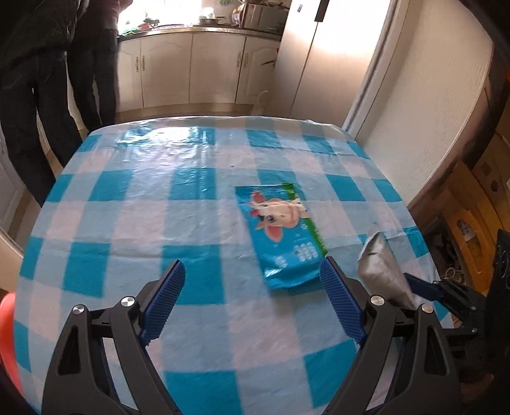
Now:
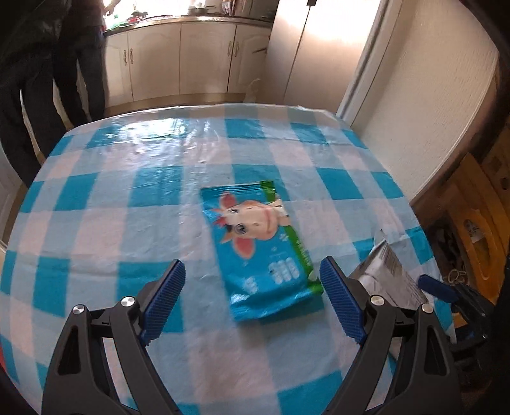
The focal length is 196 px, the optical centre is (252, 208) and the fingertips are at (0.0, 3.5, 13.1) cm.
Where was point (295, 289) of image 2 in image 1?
[315, 266]
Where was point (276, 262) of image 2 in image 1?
[299, 245]
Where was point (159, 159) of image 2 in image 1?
[192, 161]
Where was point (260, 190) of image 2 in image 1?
[283, 190]
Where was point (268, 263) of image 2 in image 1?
[293, 246]
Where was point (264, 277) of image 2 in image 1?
[291, 256]
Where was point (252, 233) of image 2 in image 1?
[279, 223]
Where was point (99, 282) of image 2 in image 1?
[142, 263]
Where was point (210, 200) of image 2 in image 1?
[243, 196]
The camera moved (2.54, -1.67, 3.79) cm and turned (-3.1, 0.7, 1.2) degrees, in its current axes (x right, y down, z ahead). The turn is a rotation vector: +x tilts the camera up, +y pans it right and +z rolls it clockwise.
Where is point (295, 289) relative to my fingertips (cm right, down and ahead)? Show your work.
Match in image 1: (315, 266)
Lens distortion: small
Corrected for the turn = (315, 266) rotated by (3.1, -0.7, -1.2) degrees = (313, 253)
Disparity in y = 253 - 289 = -36 px
Pixels from centre = 253 - 208 = 45 px
Depth = (focal length × move down - pixels from centre × move ahead) / disparity = (196 × (-1.67) - 45 × 3.79) / (-36) = (-327.32 - 170.55) / (-36) = -497.87 / (-36) = 13.8 cm
Right of the camera ≈ 3.3 cm
Down from the camera ≈ 6.1 cm
Offset = (right, down, depth) - fingertips = (3.3, 6.1, 13.8) - (0.0, 3.5, 13.1) = (3.3, 2.6, 0.7) cm
Would closing now pinch that exact spot? no
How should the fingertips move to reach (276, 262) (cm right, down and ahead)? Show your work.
Match in image 1: (299, 245)
Lens distortion: small
Corrected for the turn = (299, 245) rotated by (3.1, -0.7, -1.2) degrees = (297, 233)
Disparity in y = 233 - 262 = -29 px
Pixels from centre = 233 - 208 = 25 px
Depth = (focal length × move down - pixels from centre × move ahead) / disparity = (196 × (-1.67) - 25 × 3.79) / (-29) = (-327.32 - 94.75) / (-29) = -422.07 / (-29) = 14.6 cm
Right of the camera ≈ 1.9 cm
Down from the camera ≈ 4.2 cm
Offset = (right, down, depth) - fingertips = (1.9, 4.2, 14.6) - (0.0, 3.5, 13.1) = (1.9, 0.7, 1.5) cm
Would closing now pinch that exact spot? maybe
